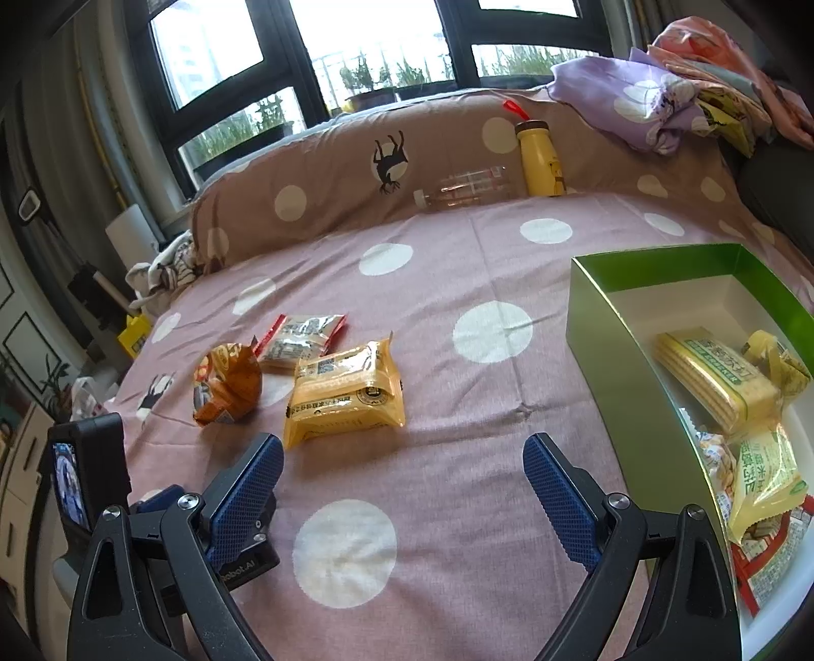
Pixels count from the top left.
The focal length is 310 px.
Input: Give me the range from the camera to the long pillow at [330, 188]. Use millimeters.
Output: 510mm
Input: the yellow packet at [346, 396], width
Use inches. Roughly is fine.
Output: 3in
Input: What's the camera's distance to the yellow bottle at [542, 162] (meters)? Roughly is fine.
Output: 0.41m
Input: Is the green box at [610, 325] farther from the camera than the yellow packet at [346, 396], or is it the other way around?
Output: the yellow packet
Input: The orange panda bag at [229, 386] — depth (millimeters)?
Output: 235mm
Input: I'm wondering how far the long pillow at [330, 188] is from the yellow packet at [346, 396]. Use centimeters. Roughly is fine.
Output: 45cm
